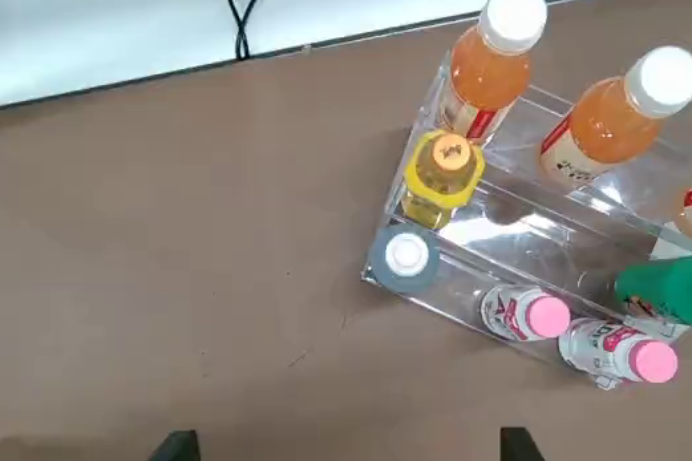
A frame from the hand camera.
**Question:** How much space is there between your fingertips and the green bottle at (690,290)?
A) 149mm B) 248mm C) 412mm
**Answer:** C

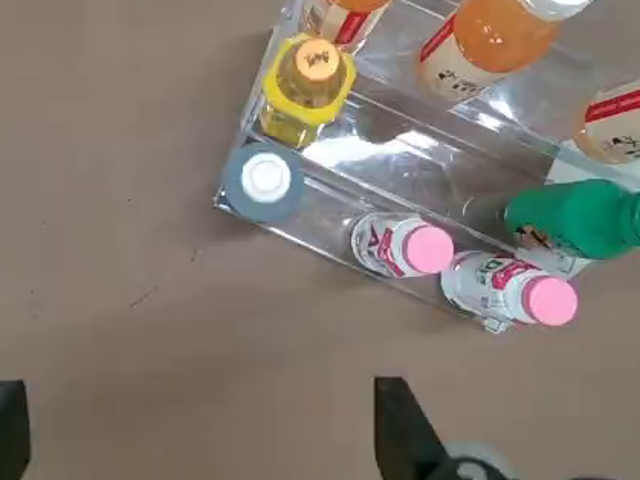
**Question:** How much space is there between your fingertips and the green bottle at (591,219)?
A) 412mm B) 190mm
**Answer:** A

